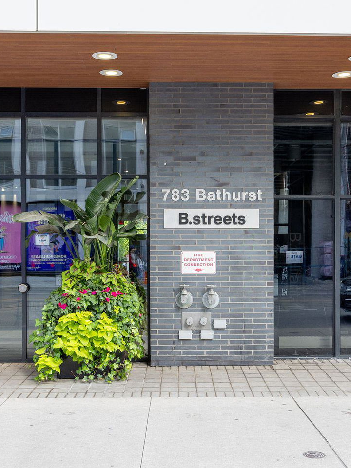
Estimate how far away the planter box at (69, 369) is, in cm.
640.2
